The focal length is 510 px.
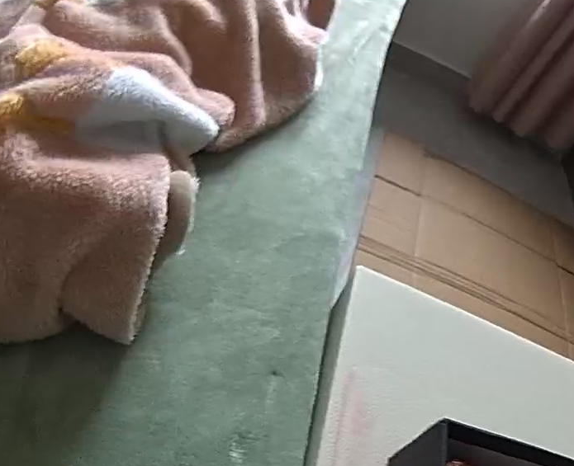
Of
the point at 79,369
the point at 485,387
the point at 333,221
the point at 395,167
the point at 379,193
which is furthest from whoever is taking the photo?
the point at 395,167

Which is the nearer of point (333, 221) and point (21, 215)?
point (21, 215)

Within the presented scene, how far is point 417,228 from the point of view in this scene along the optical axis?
45.13 inches

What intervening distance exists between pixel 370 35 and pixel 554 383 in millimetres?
539

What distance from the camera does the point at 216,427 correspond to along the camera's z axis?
9.54 inches

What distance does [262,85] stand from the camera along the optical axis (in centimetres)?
42.1

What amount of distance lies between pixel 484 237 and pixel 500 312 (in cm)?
23.4

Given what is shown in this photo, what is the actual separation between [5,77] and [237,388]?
21.7cm

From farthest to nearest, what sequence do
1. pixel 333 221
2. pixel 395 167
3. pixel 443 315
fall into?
pixel 395 167 > pixel 333 221 > pixel 443 315

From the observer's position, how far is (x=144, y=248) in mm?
245

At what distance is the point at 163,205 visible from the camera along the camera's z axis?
25.6 cm

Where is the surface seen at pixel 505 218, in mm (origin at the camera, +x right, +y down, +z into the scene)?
(584, -58, 1298)

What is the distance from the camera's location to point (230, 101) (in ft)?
1.290

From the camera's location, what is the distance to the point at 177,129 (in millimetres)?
312

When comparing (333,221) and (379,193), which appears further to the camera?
(379,193)

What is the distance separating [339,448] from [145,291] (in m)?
0.141

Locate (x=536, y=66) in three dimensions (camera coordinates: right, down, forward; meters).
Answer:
(0.733, -0.572, 1.413)

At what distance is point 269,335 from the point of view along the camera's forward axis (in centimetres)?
29.1

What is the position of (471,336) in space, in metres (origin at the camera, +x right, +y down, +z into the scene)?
(0.130, 0.071, 0.338)

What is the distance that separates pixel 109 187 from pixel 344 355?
16.6cm

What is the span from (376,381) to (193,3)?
1.074 feet

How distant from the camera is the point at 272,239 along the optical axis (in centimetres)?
34.6

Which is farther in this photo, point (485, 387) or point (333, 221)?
point (333, 221)
